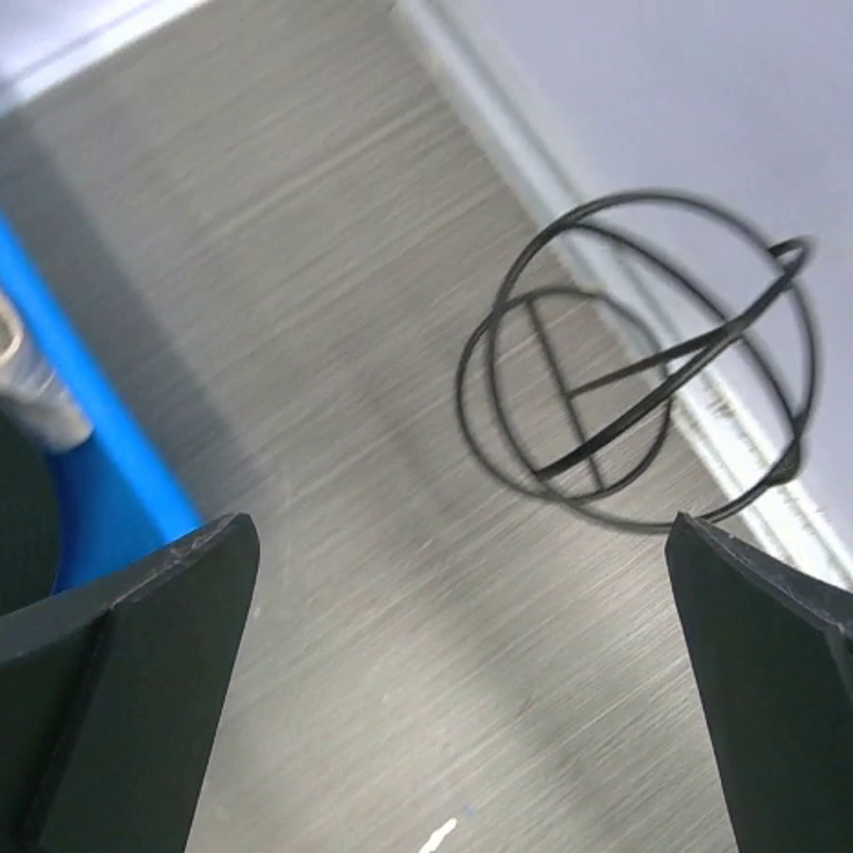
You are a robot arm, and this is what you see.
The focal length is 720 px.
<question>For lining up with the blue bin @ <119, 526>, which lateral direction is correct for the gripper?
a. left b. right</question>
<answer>a</answer>
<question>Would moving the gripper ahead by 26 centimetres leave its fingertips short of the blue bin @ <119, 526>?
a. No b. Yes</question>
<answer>a</answer>
